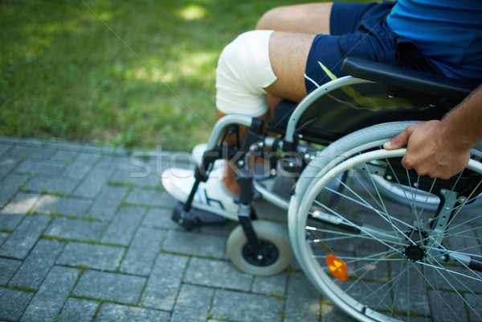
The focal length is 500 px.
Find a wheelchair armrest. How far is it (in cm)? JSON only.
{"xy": [407, 80], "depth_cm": 105.7}
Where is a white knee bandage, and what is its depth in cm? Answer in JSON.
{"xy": [245, 75], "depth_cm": 127.6}
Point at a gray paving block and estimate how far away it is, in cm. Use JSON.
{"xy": [110, 286], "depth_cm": 141.0}
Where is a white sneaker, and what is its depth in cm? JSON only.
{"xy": [204, 192], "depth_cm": 157.1}
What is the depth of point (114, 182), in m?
1.781
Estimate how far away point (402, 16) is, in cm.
117.8
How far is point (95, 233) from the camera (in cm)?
157.3
